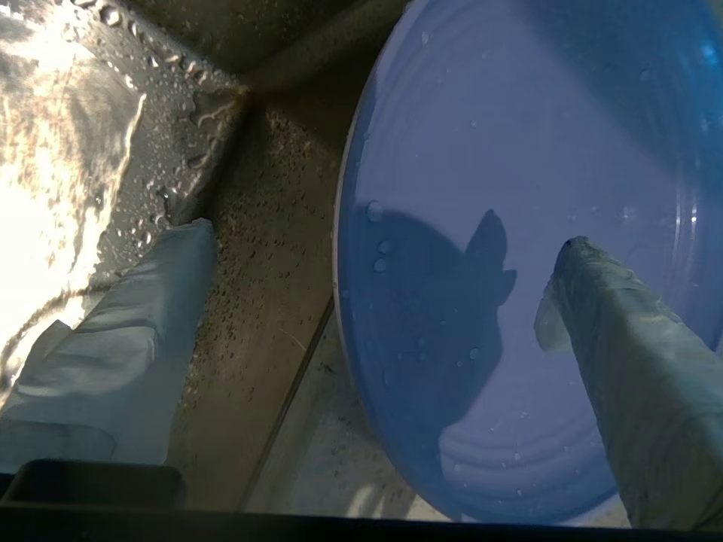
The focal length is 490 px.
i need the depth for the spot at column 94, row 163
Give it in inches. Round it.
approximately 12 in
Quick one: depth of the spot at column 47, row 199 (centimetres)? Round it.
approximately 29 cm
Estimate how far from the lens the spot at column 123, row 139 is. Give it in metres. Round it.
approximately 0.31 m
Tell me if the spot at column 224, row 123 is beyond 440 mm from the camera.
no
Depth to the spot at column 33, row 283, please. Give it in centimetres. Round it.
approximately 29 cm
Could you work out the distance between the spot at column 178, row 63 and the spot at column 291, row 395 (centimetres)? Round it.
approximately 26 cm
